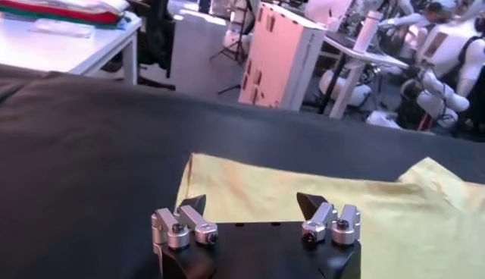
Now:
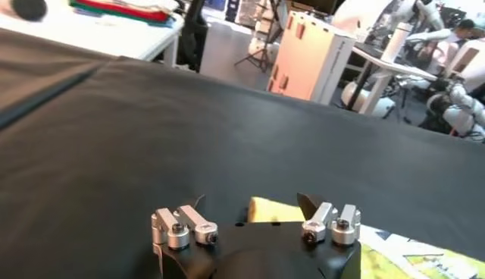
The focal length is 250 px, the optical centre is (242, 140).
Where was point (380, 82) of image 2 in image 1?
[354, 72]
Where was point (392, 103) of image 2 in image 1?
[369, 89]
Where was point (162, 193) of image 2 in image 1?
[69, 266]
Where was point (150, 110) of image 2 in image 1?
[75, 142]
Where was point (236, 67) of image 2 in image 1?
[212, 61]
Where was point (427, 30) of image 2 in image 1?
[398, 15]
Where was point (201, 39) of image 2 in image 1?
[170, 36]
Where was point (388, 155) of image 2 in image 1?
[356, 166]
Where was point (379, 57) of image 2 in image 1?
[351, 48]
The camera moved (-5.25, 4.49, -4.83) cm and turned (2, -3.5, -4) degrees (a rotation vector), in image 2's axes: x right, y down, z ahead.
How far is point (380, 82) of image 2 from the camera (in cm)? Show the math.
Same point in image 1: (354, 72)
Lens distortion: small
With the camera's turn undone = (354, 72) rotated by (-2, 3.5, 4) degrees = (376, 88)
Disparity in y = 88 - 82 = 6 px, too small to triangulate
Estimated depth ≈ 143.5 cm
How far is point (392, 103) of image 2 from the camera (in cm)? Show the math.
Same point in image 1: (369, 89)
Lens distortion: small
With the camera's turn undone = (369, 89) rotated by (-2, 3.5, 4) degrees = (391, 106)
Disparity in y = 106 - 103 = 3 px, too small to triangulate
Estimated depth ≈ 278.2 cm
